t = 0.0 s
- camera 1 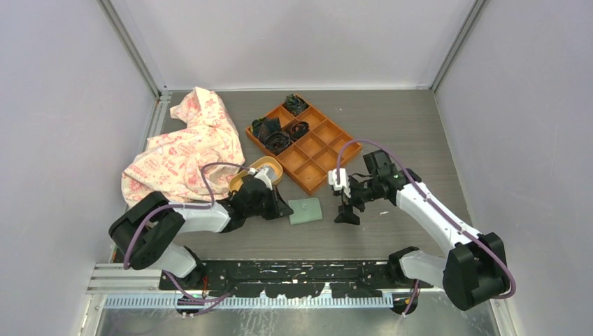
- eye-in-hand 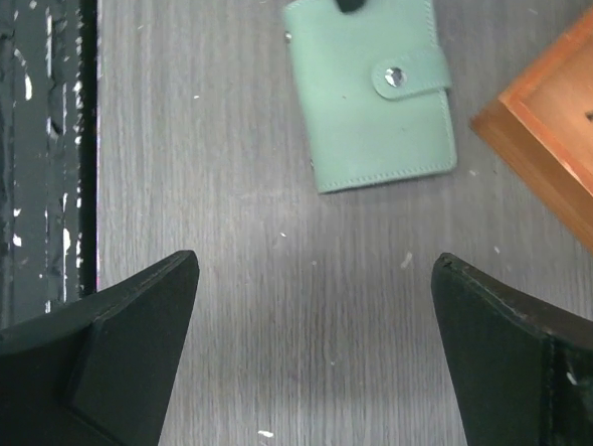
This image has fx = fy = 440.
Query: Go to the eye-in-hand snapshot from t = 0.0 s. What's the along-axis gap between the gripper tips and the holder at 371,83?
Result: 11.5 cm more.
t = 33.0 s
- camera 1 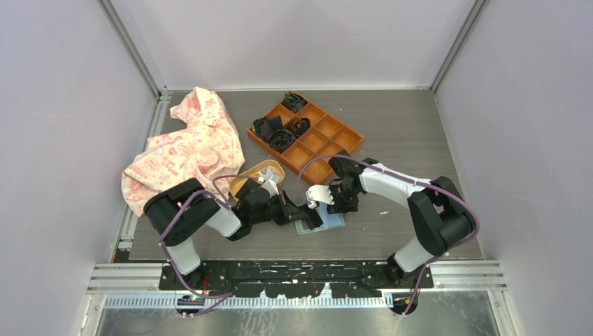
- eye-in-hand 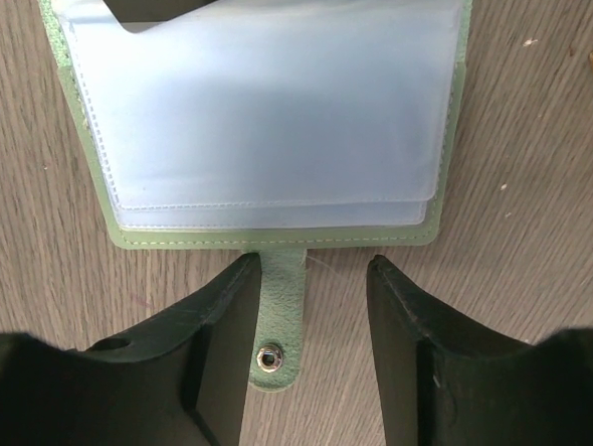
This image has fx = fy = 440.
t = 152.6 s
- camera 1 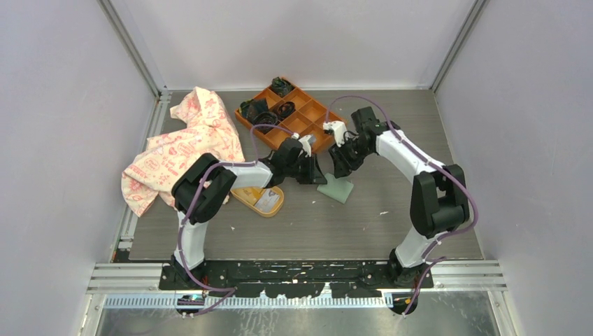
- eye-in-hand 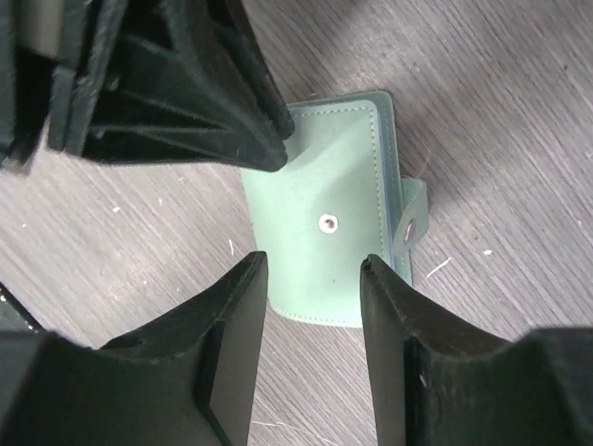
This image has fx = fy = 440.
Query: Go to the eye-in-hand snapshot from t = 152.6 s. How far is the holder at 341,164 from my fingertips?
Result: Roughly 5.6 cm.
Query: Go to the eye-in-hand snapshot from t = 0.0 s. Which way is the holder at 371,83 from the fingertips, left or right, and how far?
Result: Approximately 3.1 cm right.
